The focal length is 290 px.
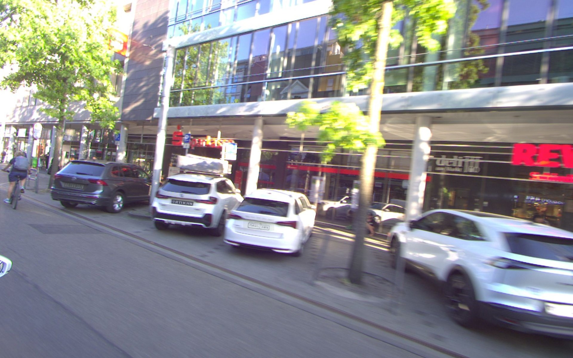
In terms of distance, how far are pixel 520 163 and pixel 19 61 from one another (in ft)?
57.9

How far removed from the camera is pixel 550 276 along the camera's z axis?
3508 millimetres

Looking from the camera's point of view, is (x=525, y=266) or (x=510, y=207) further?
(x=510, y=207)

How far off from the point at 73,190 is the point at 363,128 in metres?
8.92

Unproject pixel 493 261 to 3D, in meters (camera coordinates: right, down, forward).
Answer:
(2.71, 0.94, 3.88)

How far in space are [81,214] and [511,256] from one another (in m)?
10.7

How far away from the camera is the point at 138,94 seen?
654 inches

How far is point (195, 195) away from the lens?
24.7ft

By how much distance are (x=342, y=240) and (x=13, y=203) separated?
387 inches

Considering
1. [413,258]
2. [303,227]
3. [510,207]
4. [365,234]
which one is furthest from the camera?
[510,207]

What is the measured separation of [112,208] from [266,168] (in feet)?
29.3

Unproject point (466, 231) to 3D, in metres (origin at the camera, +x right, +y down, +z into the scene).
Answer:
(2.83, 0.67, 4.65)

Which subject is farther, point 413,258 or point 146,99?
point 146,99

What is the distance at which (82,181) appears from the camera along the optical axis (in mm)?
9094

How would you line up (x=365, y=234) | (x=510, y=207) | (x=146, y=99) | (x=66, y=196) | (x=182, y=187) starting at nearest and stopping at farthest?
(x=365, y=234)
(x=182, y=187)
(x=66, y=196)
(x=510, y=207)
(x=146, y=99)

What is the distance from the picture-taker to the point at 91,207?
1066 cm

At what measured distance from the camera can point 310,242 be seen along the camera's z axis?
29.3 feet

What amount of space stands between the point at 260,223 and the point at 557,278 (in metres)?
4.67

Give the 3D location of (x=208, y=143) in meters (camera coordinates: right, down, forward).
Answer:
(-3.71, -1.95, 13.76)

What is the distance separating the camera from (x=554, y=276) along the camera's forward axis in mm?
3480

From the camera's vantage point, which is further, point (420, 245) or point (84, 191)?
point (84, 191)

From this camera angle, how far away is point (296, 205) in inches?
282

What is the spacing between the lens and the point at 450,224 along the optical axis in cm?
509
